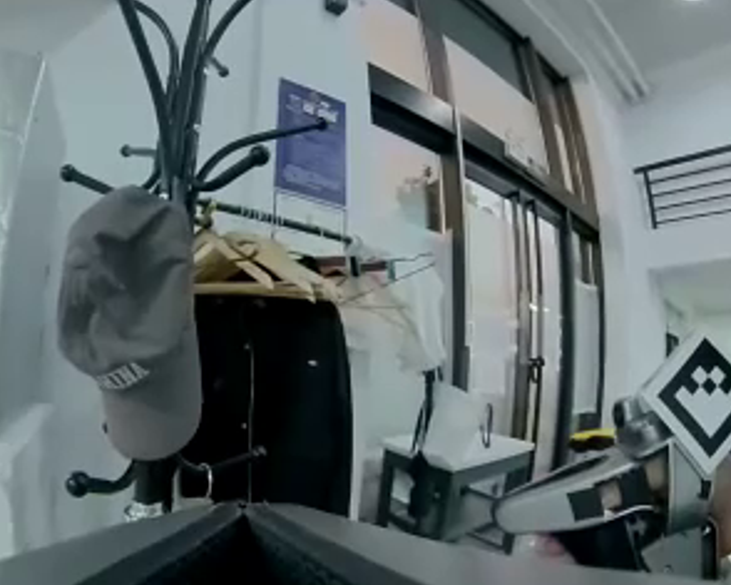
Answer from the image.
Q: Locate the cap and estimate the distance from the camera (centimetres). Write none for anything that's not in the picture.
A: x=130, y=322, 28.5 cm
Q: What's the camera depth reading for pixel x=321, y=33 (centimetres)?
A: 145.5
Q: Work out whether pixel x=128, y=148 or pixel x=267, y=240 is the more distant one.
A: pixel x=267, y=240
